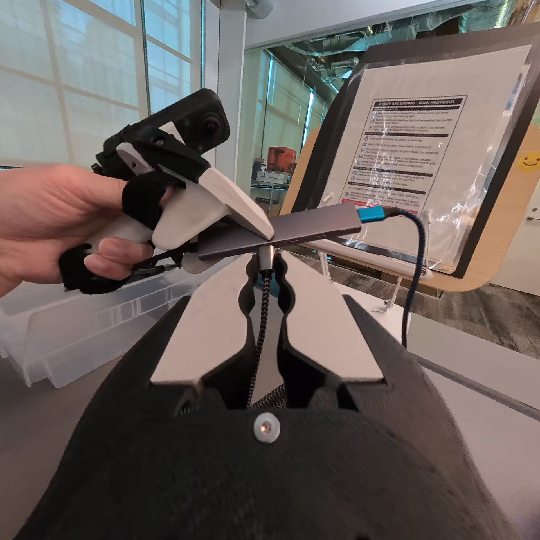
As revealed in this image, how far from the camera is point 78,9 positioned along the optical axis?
190.6 centimetres

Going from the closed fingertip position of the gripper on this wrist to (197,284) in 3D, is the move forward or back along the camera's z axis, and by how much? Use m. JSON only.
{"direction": "forward", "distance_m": 0.216}

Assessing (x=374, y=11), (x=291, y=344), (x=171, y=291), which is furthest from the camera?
(x=374, y=11)

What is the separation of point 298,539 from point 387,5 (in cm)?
322.2

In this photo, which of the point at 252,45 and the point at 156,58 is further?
the point at 252,45

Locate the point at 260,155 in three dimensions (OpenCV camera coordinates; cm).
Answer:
(-17.1, -214.5, 423.0)

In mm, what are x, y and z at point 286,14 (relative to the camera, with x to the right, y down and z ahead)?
(182, -2786, 2470)

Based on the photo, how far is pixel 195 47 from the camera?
2.75 metres

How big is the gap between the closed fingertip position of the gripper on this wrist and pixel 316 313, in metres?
0.07

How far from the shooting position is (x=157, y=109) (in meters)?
2.62

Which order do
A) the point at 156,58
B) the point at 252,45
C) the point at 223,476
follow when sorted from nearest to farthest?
the point at 223,476, the point at 156,58, the point at 252,45

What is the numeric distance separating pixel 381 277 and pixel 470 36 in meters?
2.55

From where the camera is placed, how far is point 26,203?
0.412ft

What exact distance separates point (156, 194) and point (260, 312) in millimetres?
314

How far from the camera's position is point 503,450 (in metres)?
0.24

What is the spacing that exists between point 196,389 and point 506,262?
421.5 centimetres

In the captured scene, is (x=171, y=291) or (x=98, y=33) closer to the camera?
(x=171, y=291)

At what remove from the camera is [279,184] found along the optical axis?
11.714 feet

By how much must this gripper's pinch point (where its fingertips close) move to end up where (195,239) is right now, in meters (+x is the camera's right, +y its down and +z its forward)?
(-0.056, -0.017, 0.030)

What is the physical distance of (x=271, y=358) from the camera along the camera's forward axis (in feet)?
1.04

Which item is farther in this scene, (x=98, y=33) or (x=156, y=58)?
(x=156, y=58)

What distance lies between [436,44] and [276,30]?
3.27m

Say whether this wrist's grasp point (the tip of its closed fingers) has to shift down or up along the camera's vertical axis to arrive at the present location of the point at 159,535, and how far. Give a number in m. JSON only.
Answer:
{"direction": "down", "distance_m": 0.050}

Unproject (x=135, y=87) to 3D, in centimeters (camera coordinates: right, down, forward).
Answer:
(-141.7, -193.2, 239.6)

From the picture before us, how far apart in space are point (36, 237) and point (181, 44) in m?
3.69

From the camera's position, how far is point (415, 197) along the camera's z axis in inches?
13.45

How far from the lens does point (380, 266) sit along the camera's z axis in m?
0.35
